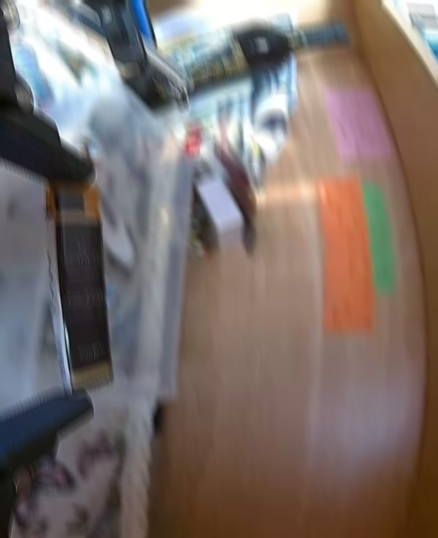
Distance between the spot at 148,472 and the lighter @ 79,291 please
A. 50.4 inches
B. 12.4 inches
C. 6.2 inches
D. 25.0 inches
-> B
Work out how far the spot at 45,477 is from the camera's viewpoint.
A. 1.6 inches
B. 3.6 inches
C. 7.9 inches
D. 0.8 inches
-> C
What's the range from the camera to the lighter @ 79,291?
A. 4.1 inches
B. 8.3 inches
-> A
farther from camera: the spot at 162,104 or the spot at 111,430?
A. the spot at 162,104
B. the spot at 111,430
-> A
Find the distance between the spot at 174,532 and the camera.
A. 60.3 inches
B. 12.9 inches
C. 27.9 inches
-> B
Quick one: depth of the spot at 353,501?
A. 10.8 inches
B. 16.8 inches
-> A
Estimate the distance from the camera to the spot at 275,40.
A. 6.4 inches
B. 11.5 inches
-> B
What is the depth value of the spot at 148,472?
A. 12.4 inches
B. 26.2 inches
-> A
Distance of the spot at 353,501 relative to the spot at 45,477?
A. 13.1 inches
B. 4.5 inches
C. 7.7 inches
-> A
